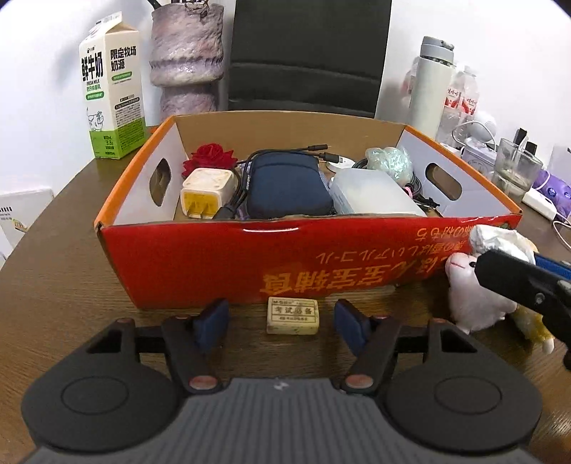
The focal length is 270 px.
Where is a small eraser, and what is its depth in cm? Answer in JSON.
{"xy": [292, 316], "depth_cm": 15.4}
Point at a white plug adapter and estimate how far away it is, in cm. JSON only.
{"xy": [207, 193], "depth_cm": 21.6}
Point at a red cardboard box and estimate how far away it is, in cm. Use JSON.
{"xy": [221, 256], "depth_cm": 13.3}
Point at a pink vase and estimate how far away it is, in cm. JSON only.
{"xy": [185, 57], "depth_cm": 32.2}
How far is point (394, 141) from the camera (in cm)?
35.0
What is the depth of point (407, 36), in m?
0.396
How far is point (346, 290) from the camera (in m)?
0.176
